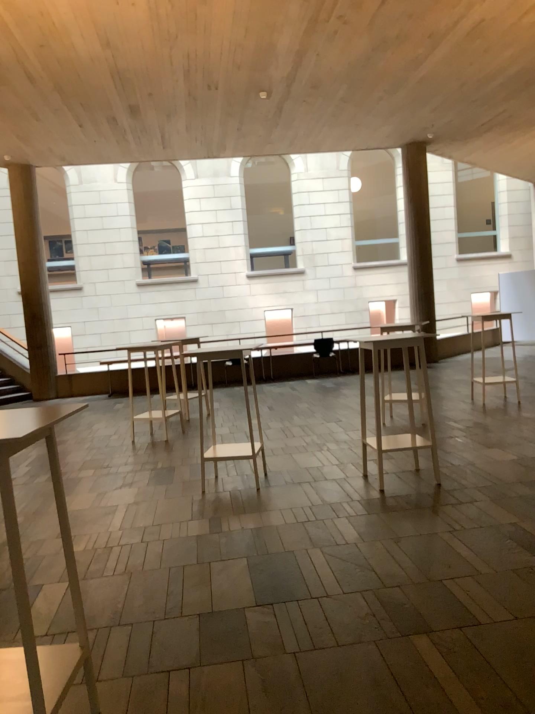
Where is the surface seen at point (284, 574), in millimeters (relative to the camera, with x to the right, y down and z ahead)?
(86, 1210, 3289)

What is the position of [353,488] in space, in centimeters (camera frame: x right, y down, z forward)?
(67, 104, 467)

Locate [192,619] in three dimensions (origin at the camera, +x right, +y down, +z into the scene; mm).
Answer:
(-369, 1277, 2885)

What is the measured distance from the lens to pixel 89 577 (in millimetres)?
3457

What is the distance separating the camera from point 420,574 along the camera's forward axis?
3.15 meters

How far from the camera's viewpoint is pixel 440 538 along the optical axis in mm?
3592

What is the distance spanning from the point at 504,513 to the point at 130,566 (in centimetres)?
239

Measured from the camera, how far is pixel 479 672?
7.60 feet

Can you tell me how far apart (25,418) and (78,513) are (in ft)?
9.58

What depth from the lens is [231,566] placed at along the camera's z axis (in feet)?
11.3

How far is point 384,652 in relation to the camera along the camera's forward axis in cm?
249

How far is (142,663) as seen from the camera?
255cm

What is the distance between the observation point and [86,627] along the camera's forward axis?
112 inches

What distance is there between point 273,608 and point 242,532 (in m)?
1.04

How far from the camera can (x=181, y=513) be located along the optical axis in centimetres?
445
